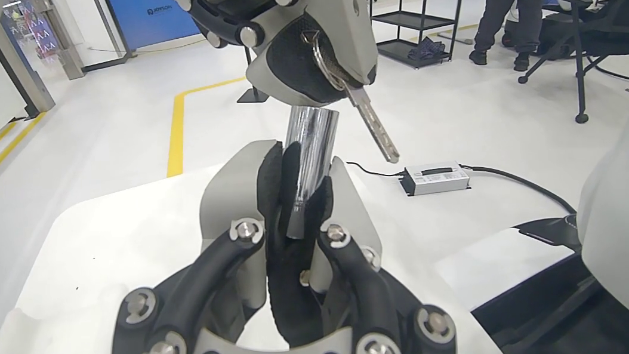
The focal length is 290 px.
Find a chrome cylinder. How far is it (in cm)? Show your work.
Position in the image: (310, 126)
Endpoints: (293, 238), (315, 107)
Apparent size = √((315 − 293)² + (238 − 107)²) = 133 px
Real size ≈ 4.9 cm
Depth = focal length × real size ÷ apparent size = 290 × 4.9 ÷ 133 = 10.7 cm
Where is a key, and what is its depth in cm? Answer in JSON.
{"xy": [334, 73], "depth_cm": 11.7}
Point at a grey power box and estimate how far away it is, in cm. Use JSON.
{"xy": [429, 178], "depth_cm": 129.7}
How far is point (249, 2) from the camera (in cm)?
12.6
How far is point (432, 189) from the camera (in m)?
1.291
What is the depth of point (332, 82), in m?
0.119
